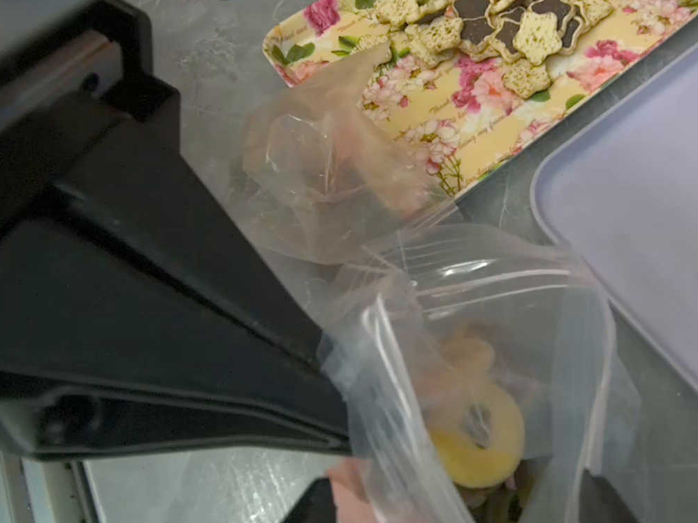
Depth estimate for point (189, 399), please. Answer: About 9.8 centimeters.
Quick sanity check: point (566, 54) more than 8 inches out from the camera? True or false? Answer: True.
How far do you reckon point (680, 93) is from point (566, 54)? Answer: About 7.6 centimeters.
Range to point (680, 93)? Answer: About 24.6 centimeters.
